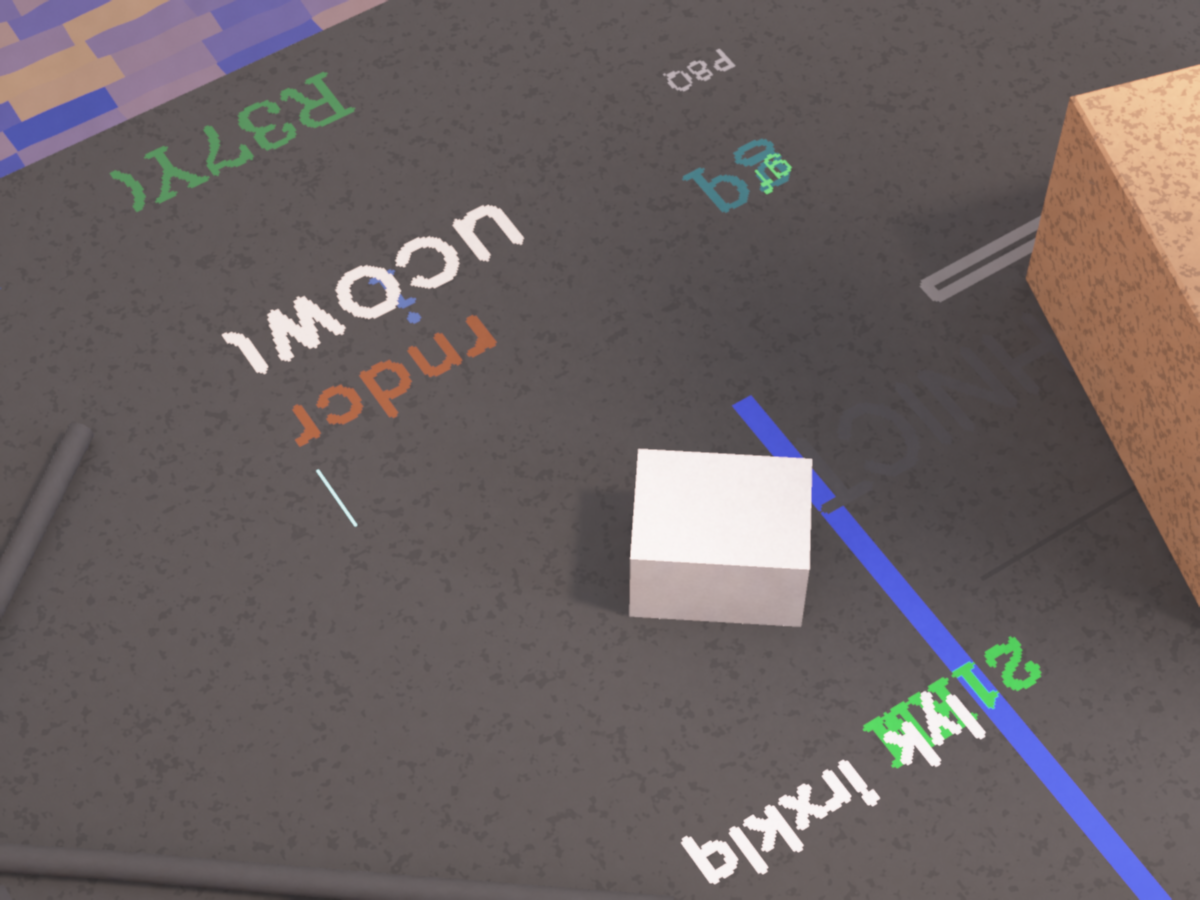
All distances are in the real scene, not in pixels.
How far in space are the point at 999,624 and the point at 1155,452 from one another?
0.173ft

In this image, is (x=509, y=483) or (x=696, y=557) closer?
(x=696, y=557)

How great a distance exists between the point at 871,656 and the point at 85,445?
188mm

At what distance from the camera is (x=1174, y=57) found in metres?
0.624

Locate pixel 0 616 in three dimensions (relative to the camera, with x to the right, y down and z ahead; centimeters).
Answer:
(-13.4, 3.7, 52.6)

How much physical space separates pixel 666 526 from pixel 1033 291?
126 mm

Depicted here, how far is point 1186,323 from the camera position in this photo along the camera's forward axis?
49.9 centimetres

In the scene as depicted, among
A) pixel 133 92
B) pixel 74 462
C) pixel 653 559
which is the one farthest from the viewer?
pixel 133 92

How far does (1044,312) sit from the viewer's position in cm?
57.6

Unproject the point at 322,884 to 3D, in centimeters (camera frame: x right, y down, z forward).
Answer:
(-5.7, 9.0, 48.8)

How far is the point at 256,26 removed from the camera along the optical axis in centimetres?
145.3

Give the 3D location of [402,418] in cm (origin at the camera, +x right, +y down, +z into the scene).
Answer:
(-4.7, -0.7, 56.0)

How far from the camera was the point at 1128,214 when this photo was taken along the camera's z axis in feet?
1.683

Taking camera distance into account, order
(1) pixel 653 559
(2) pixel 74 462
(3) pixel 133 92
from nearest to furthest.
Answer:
(1) pixel 653 559, (2) pixel 74 462, (3) pixel 133 92

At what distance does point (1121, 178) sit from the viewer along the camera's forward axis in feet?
1.683

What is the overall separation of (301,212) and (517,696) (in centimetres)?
14.8

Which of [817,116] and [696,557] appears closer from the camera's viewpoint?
[696,557]

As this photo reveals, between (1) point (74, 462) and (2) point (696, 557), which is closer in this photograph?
(2) point (696, 557)

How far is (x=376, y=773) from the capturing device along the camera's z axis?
50.9cm

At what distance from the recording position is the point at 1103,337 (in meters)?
0.544

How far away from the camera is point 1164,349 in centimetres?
51.3

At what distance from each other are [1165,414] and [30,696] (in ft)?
0.845

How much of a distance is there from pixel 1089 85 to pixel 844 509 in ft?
0.490
